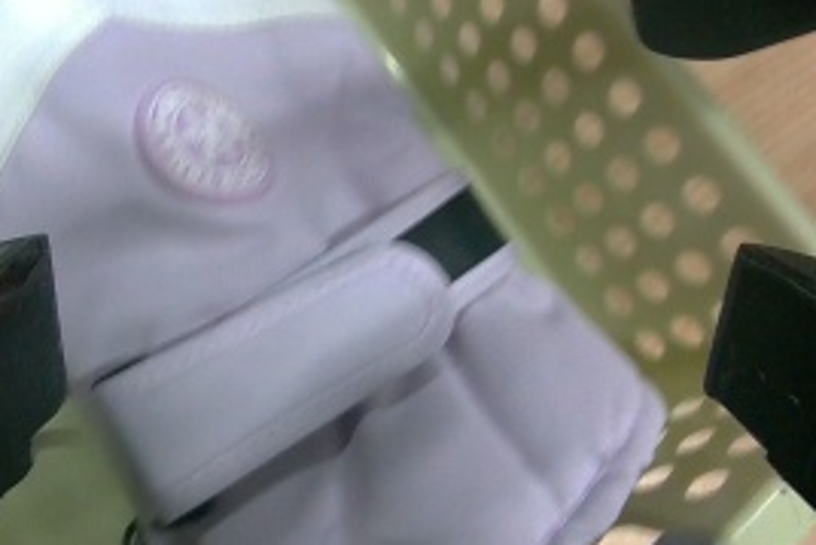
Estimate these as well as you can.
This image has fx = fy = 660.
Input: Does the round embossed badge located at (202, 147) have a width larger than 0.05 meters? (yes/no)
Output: No
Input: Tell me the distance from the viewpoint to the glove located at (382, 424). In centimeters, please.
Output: 13.4 centimeters
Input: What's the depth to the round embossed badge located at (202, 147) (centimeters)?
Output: 13.5 centimeters
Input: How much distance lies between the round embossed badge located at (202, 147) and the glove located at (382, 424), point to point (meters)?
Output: 0.067 meters
